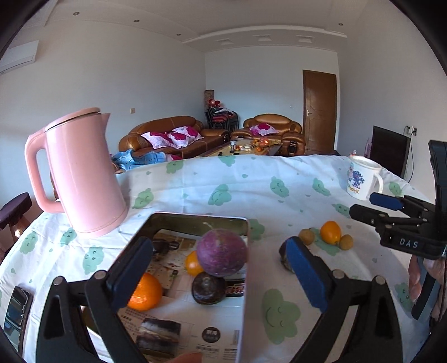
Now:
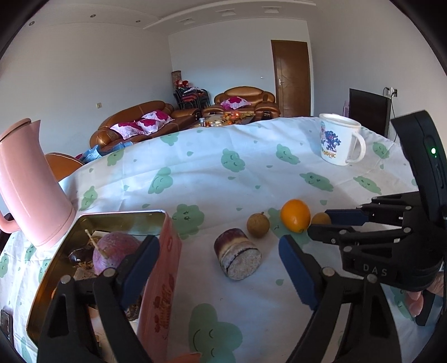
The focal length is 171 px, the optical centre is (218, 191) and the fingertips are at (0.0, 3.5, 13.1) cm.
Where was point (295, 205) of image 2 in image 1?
[331, 225]
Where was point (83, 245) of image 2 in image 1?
[154, 239]
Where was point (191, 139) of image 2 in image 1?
[246, 164]
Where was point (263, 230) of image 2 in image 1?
[311, 240]
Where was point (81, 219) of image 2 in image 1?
[153, 216]
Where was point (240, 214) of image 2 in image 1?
[292, 229]
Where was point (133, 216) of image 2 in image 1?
[211, 220]
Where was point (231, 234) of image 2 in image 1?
[293, 240]
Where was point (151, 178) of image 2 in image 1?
[210, 191]
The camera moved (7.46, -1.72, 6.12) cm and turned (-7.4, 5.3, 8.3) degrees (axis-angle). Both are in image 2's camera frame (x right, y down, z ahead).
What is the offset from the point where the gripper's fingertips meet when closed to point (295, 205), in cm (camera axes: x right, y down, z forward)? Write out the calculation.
In image 1: (331, 225)
Lens distortion: too large to triangulate
Estimated depth ~ 17.8 cm
Right of the camera ~ 8.6 cm
Down from the camera ~ 1.6 cm
From the fingertips = (right, down, depth) - fingertips = (8.6, 1.6, 17.8) - (0.0, 3.5, 13.1) = (8.6, -1.9, 4.7) cm
Between the fingers? no
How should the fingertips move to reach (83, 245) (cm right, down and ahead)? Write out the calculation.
In image 1: (154, 239)
Lens distortion: too large to triangulate
Estimated depth ~ 17.9 cm
Right of the camera ~ -19.4 cm
Down from the camera ~ 7.8 cm
From the fingertips = (right, down, depth) - fingertips = (-19.4, 7.8, 17.9) - (0.0, 3.5, 13.1) = (-19.4, 4.3, 4.8) cm
Between the fingers? no
